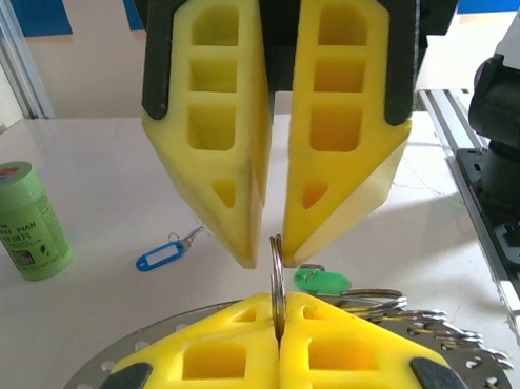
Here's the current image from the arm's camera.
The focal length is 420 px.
Compared with the jaws, is the green key on the left or the right?
Right.
Compared with the jaws, is the green cylinder on the left or the right?
Left.
Along the gripper's pointing direction, would the green cylinder lie beyond a 15 cm advance?
Yes.
